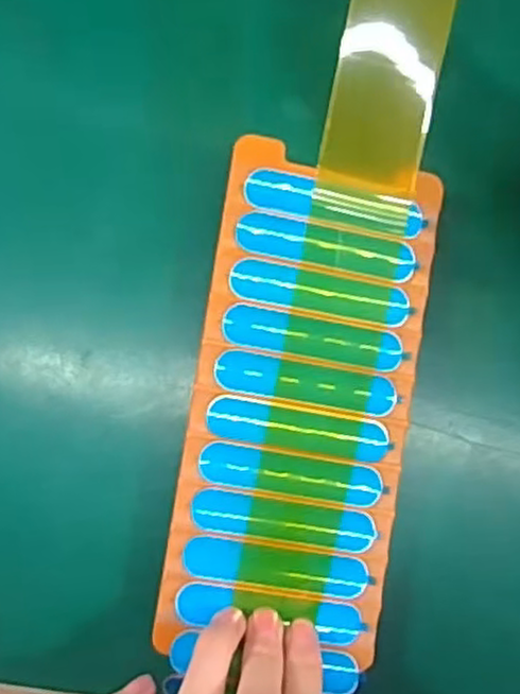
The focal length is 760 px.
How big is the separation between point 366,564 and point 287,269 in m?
0.105

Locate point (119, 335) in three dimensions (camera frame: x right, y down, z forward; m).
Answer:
(-0.049, -0.003, 0.275)

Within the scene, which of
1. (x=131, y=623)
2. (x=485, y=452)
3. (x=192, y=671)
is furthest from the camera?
(x=485, y=452)

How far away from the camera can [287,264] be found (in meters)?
0.267

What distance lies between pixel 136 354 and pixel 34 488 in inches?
2.28

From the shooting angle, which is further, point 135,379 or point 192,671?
point 135,379

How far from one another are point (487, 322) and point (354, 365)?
63mm

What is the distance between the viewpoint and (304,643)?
23.8cm

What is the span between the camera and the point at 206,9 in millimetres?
299

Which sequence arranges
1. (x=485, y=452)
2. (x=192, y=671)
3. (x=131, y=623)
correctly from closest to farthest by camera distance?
(x=192, y=671), (x=131, y=623), (x=485, y=452)

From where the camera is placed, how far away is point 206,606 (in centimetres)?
24.4

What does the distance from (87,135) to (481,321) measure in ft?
0.521

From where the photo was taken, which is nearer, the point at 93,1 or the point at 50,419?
the point at 50,419

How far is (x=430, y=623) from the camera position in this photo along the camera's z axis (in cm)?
26.6

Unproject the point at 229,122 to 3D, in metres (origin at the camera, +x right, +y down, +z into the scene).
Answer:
(-0.010, -0.080, 0.293)

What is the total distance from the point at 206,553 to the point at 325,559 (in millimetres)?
40

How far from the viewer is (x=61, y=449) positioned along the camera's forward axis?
10.34 inches

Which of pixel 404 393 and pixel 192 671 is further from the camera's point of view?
pixel 404 393

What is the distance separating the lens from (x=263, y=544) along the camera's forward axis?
24.4cm

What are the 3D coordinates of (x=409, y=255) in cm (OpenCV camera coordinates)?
(5.2, -3.1, 27.1)

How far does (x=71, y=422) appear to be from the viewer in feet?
0.871

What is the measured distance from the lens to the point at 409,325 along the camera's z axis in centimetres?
26.8

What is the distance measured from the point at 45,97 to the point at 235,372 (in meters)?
0.119
